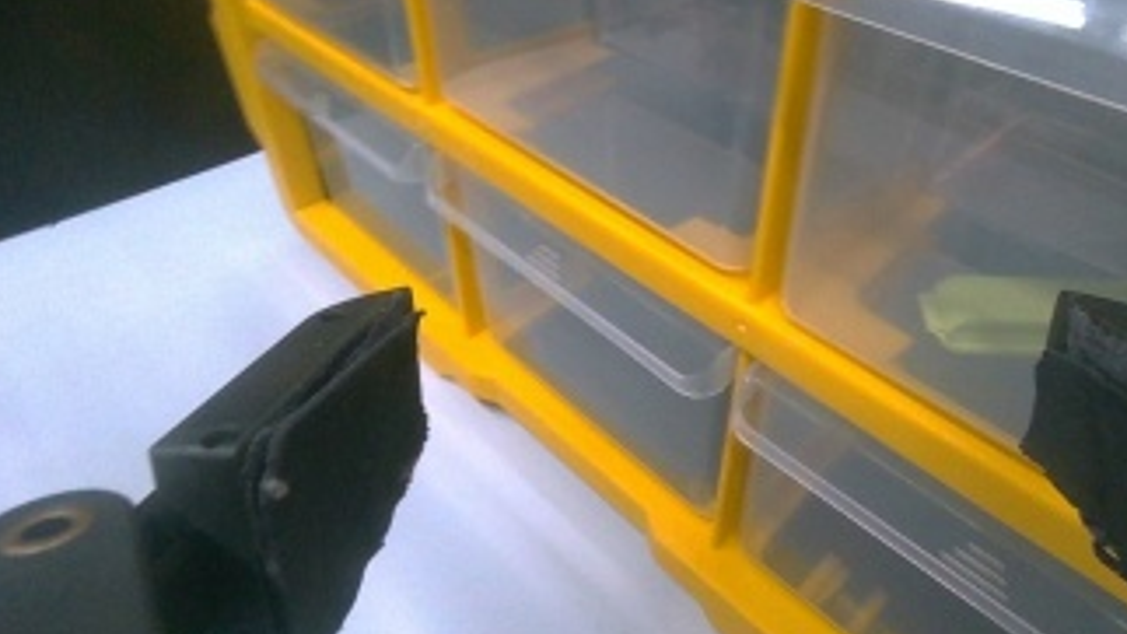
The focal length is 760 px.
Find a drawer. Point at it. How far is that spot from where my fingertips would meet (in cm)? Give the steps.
Where the fingertips would meet: at (709, 334), depth ≈ 11.2 cm
Drawer: at (642, 348), depth ≈ 18.2 cm
Ahead = object depth − fingertip depth = 18.2 − 11.2 = 7.0 cm
Right of the fingertips ≈ -1.1 cm
Down from the fingertips ≈ 0.8 cm
Distance = √(ahead² + right² + down²) = √(7.0² + (-1.1)² + 0.8²) = 7.1 cm
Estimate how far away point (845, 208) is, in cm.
13.5
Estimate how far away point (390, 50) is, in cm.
22.6
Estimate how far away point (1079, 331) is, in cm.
8.5
